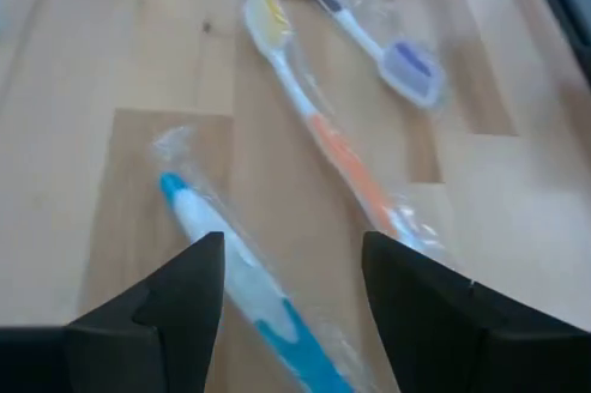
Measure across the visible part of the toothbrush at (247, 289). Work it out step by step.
True size: about 1.4 cm
Edges: (234, 300), (268, 273)
Apparent size = sqrt((268 - 234)^2 + (300 - 273)^2) = 43 px
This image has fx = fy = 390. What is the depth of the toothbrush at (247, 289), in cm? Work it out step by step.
Depth = focal length * true size / apparent size = 390 * 1.4 / 43 = 12.7 cm
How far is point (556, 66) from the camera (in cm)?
20.3
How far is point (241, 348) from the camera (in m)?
0.120
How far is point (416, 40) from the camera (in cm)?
19.6
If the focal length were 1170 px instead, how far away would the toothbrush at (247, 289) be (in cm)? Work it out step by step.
Depth = focal length * true size / apparent size = 1170 * 1.4 / 43 = 38.1 cm
